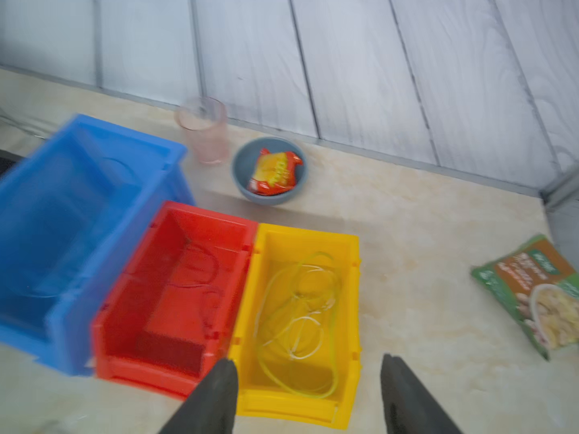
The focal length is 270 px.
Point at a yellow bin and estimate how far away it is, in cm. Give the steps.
Pixel: (349, 298)
Endpoints: (237, 317), (359, 334)
Span in pixels = √((359 - 237)² + (334 - 317)²) = 123 px
Physical span ≈ 11.8 cm
Depth = focal length × physical span / span in pixels = 270 × 11.8 / 123 = 25.9 cm
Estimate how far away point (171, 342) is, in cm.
31.4
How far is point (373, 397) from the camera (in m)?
0.31
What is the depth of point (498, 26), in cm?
33.6
